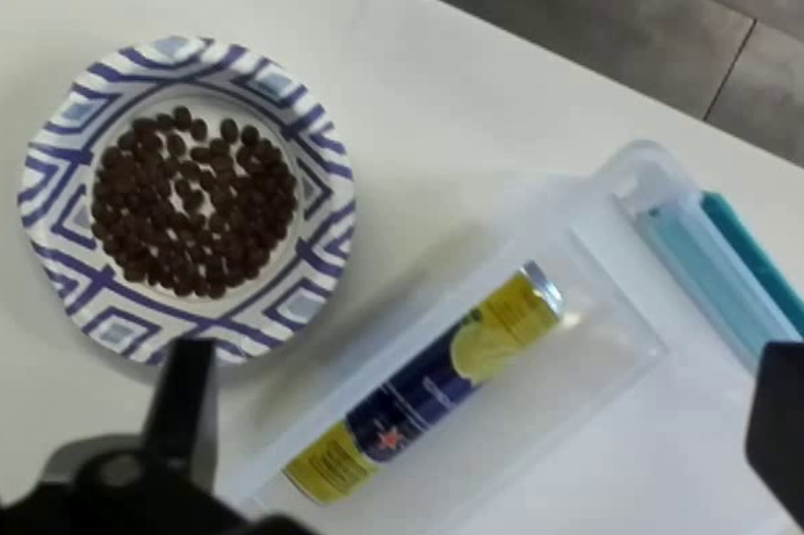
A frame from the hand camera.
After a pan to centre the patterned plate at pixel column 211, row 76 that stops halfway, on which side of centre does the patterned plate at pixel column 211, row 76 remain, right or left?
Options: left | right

left

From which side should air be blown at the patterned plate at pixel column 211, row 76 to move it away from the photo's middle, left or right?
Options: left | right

right

